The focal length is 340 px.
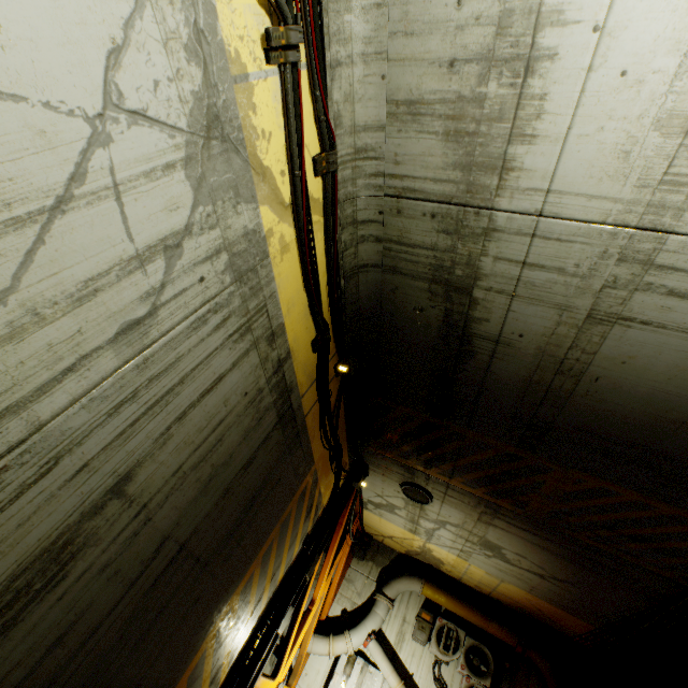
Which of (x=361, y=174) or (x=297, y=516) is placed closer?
(x=361, y=174)

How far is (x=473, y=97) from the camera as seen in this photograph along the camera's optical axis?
3.22 metres

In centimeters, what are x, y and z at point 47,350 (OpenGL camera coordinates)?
(-158, -4, -183)

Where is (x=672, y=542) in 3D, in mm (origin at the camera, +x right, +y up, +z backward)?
(5322, -3214, -5574)

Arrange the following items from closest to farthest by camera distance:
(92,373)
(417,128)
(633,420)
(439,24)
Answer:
1. (92,373)
2. (439,24)
3. (417,128)
4. (633,420)

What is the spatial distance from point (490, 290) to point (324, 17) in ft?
10.7

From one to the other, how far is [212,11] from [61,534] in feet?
11.2

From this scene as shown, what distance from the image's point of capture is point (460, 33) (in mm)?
2990

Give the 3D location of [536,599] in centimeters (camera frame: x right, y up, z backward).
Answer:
(516, -683, -920)

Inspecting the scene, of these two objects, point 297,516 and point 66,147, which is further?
point 297,516

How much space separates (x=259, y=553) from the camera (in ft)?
16.2

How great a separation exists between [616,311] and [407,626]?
36.9 feet

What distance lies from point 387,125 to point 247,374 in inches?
120

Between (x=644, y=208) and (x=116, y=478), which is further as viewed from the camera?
(x=644, y=208)

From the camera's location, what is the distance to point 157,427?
2641 mm

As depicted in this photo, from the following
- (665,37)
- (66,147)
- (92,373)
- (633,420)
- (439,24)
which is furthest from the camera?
(633,420)

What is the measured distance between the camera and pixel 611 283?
3.65 metres

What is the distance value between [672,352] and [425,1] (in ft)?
14.1

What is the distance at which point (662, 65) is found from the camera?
101 inches

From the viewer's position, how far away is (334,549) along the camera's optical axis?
9.17m

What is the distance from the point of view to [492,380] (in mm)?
5227

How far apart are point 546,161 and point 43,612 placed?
5306mm

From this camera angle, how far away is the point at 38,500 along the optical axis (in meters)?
2.01
